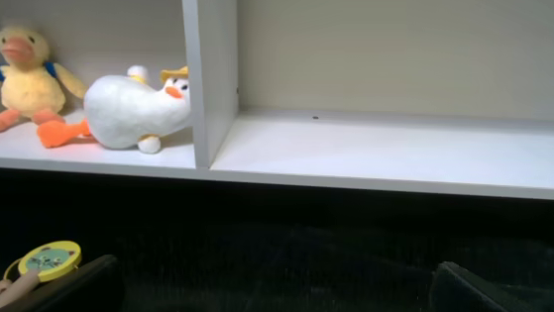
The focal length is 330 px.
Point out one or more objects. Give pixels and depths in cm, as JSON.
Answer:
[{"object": "yellow-green rattle", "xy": [36, 265], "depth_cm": 29.0}, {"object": "yellow plush duck", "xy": [17, 77], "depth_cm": 37.6}, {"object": "white plush goose", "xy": [137, 112], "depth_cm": 31.3}]

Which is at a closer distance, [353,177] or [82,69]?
[353,177]

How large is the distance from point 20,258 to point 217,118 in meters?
0.244

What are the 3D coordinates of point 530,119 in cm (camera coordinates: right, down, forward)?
(34.6, -5.0, 44.0)

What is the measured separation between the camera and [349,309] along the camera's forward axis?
10.86 inches

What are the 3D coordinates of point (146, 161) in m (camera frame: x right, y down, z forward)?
(-0.129, 0.006, 0.320)

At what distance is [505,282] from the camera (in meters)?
0.303

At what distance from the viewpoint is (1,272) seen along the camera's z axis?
12.08 inches

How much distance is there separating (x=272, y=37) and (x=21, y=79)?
301 millimetres

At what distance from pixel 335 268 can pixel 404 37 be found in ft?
0.968

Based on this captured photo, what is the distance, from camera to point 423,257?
0.331 meters

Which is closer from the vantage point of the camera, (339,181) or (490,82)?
(339,181)

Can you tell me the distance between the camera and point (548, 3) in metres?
0.384

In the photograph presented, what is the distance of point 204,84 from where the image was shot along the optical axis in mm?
282

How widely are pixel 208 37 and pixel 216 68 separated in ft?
0.127

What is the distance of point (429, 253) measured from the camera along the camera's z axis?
33.7 cm

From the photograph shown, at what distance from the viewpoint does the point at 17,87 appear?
0.374m

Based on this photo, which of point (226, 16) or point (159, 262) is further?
point (226, 16)
